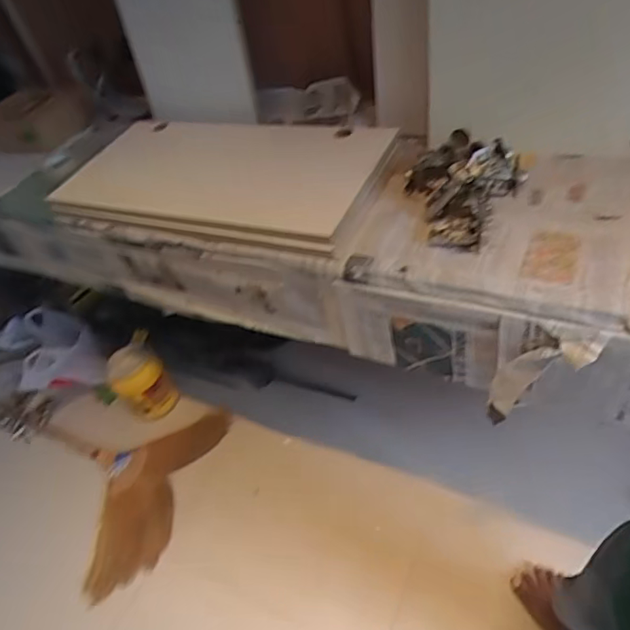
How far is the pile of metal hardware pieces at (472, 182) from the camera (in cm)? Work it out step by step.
Edges: (502, 138), (429, 244)
Actual size ≈ 19.6 cm
Size in the image = √((502 - 429)² + (244 - 138)²) = 129 px
Focal length ≈ 510 px
Distance = focal length · actual size / size in the image = 510 · 19.6 / 129 = 77.5 cm
